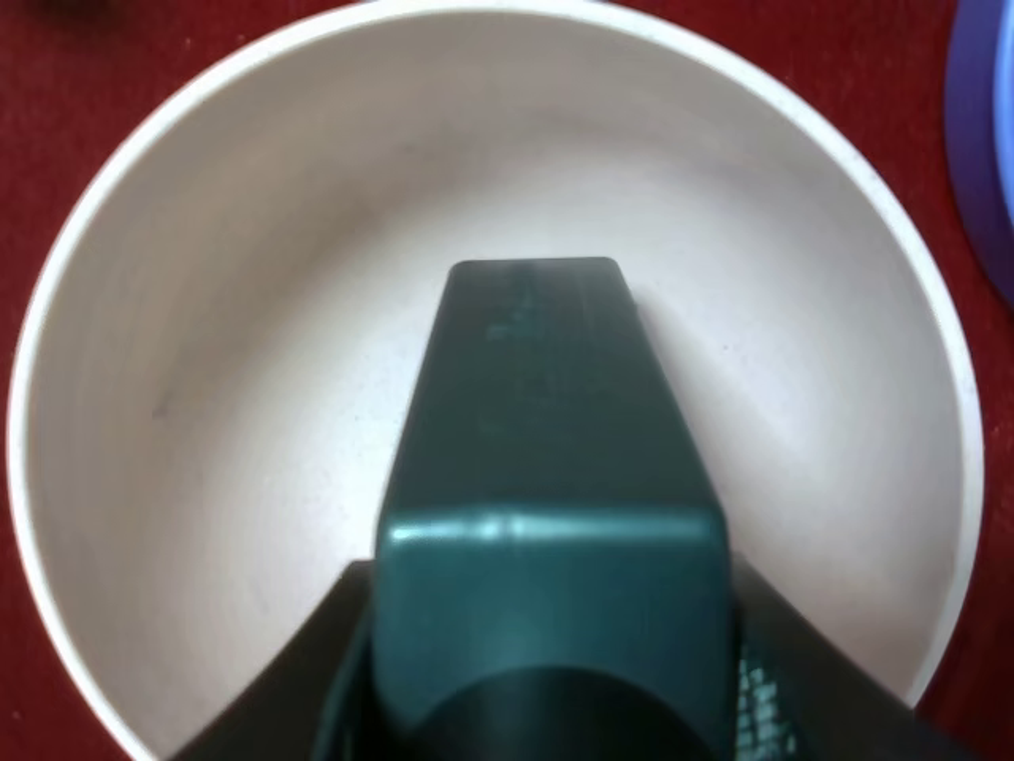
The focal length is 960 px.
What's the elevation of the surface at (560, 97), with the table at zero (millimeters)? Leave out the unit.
41
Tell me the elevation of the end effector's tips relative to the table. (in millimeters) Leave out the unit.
105
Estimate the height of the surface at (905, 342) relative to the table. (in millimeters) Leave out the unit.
60
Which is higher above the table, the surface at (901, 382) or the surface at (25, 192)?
surface at (901, 382)
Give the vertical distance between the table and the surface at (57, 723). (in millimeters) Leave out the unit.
0
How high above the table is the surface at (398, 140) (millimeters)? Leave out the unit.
34
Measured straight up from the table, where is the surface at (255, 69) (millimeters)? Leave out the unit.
67
